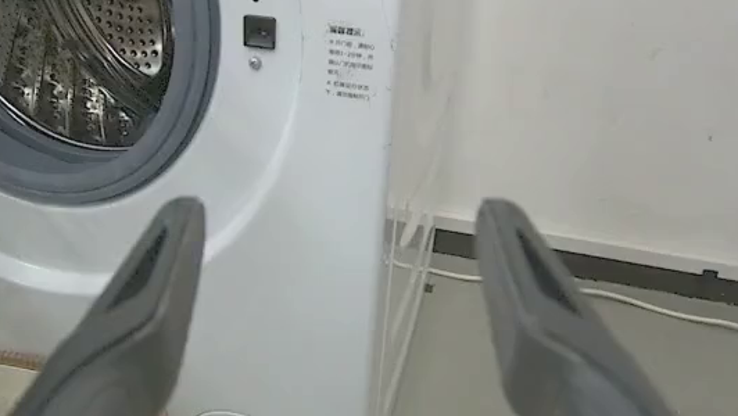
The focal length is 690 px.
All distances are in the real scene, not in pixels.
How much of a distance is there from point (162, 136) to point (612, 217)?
710 mm

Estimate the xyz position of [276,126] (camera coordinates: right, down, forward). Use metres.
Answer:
(-0.065, -0.057, 0.474)

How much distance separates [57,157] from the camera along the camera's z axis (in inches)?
22.70

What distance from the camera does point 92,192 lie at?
544 mm

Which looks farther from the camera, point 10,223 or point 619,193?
point 619,193

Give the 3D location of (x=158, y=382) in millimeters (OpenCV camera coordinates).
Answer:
(-27, 22, 88)

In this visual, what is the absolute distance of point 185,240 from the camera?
0.329 ft

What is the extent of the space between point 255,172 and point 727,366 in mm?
716

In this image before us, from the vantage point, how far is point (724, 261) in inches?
38.99

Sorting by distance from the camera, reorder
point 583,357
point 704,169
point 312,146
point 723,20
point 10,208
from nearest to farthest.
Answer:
point 583,357, point 312,146, point 10,208, point 723,20, point 704,169

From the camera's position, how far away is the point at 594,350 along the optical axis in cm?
8.2

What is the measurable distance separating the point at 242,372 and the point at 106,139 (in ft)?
0.758

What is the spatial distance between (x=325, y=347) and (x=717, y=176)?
659 millimetres

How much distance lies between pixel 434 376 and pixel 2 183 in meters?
0.543

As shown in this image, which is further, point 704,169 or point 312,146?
point 704,169

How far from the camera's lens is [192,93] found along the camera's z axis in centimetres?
47.8

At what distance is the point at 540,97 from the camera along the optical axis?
0.946 metres

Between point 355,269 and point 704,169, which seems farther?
point 704,169

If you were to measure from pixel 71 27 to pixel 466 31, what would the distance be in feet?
1.734

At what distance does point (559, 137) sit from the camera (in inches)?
37.94

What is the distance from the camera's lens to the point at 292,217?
1.589 feet

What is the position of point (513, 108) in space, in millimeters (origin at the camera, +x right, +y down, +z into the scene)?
(199, -139, 960)

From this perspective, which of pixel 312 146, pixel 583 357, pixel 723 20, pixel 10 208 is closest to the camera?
pixel 583 357
